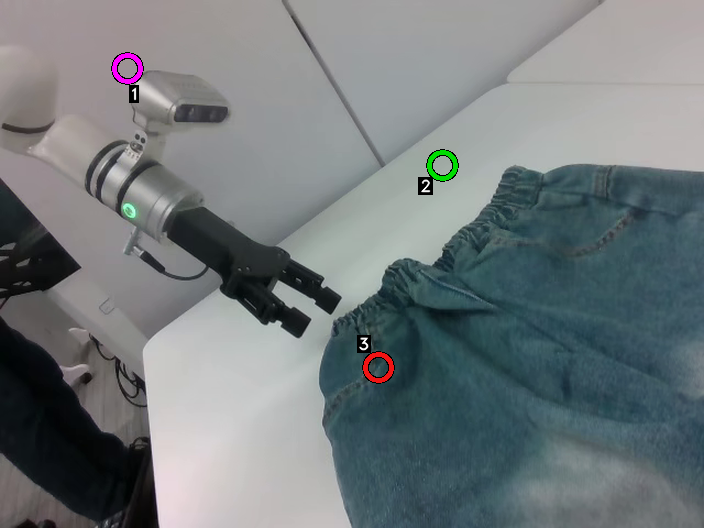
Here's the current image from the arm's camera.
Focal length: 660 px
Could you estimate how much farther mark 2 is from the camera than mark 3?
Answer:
27.5 centimetres
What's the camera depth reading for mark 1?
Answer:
73.7 centimetres
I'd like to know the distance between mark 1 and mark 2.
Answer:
36.9 centimetres
